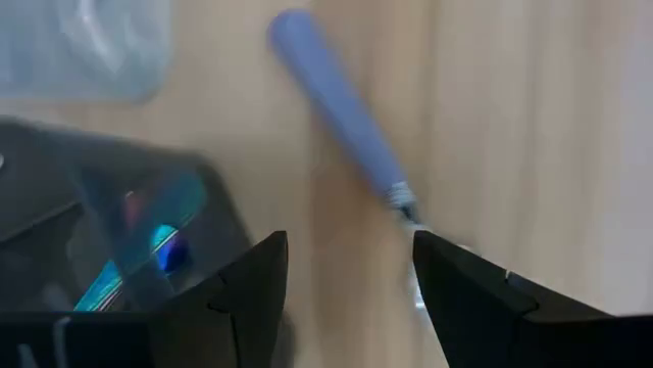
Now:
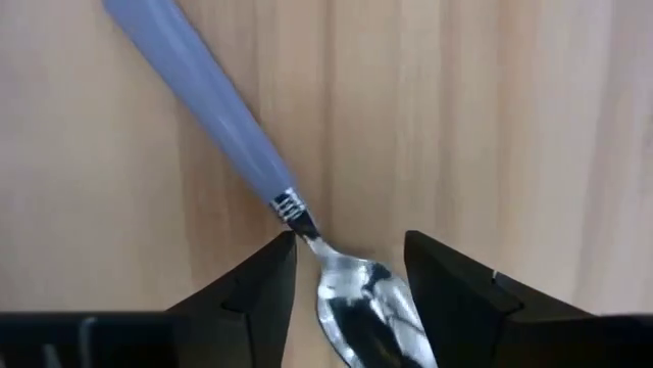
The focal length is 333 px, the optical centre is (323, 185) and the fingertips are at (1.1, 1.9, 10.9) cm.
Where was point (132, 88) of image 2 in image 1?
[274, 93]
